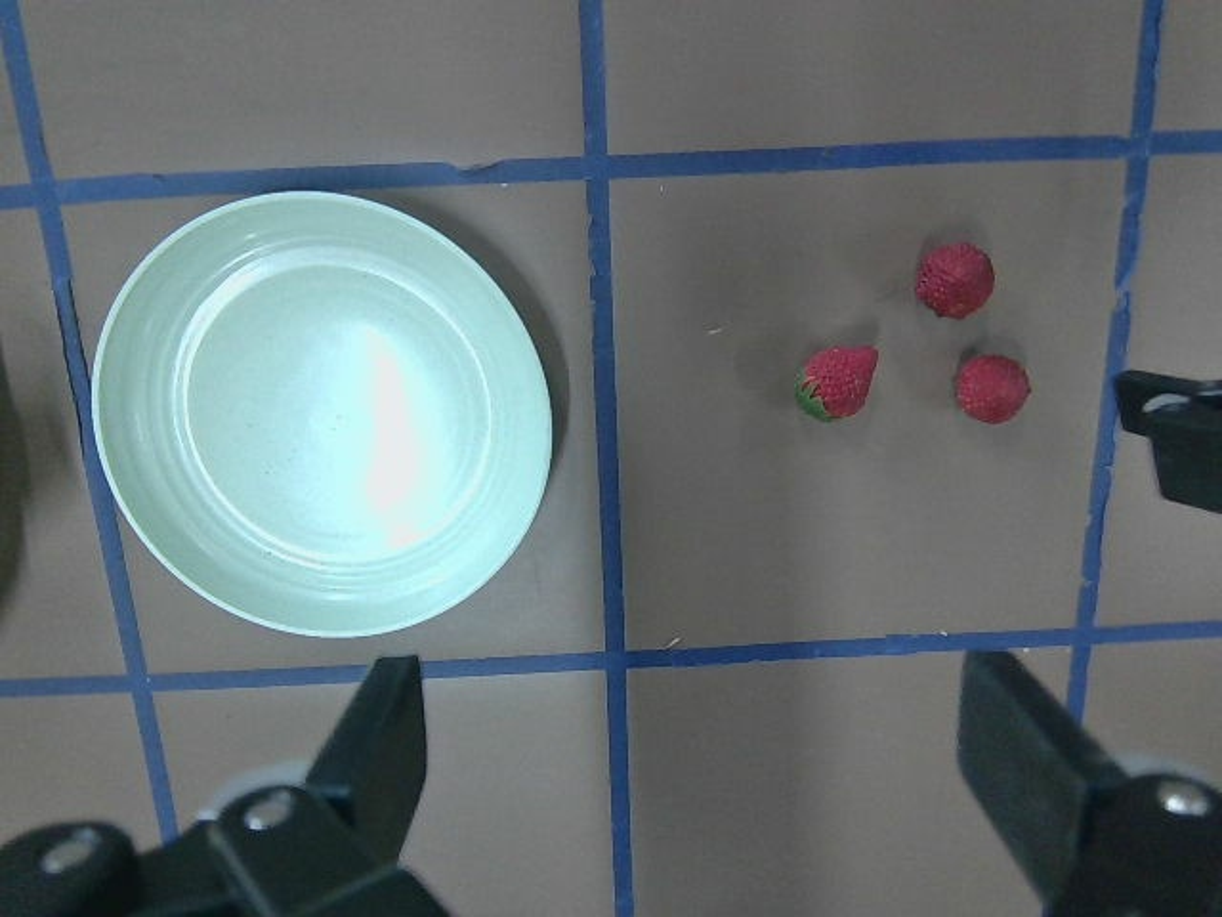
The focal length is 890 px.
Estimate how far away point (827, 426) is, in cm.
42.7
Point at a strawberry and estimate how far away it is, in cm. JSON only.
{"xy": [833, 383], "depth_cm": 39.3}
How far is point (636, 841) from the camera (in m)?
0.489
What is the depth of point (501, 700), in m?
0.462
